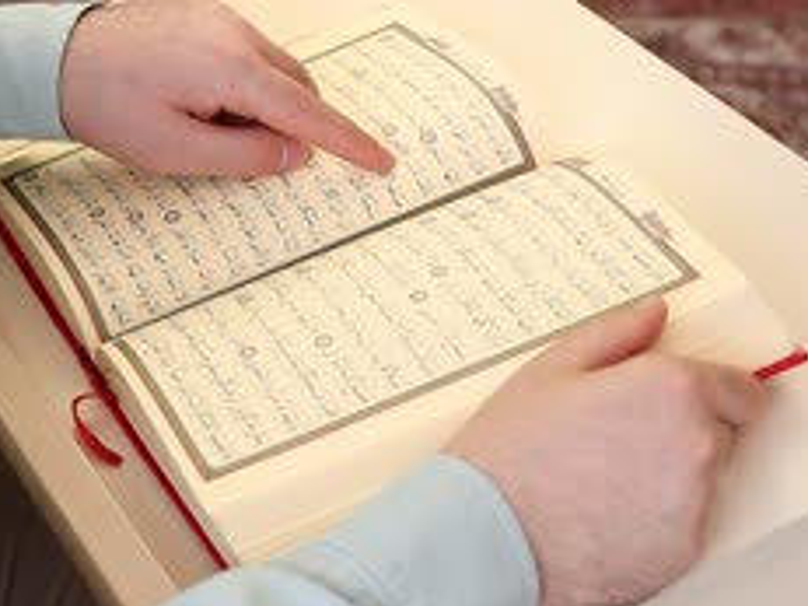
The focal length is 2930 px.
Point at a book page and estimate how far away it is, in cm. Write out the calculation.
Location: (400, 317)
Edges: (155, 401), (659, 218)
Size in the image = sqrt((659 - 155)^2 + (401 - 218)^2) = 536 px
Real size: about 24.1 cm
Distance = focal length * real size / size in the image = 2930 * 24.1 / 536 = 131.7 cm
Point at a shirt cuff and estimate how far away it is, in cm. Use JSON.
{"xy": [438, 572], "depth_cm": 116.7}
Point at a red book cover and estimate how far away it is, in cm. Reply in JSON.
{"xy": [110, 394], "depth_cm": 135.3}
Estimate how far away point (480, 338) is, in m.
1.295
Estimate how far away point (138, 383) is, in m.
1.316
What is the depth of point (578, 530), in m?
1.185
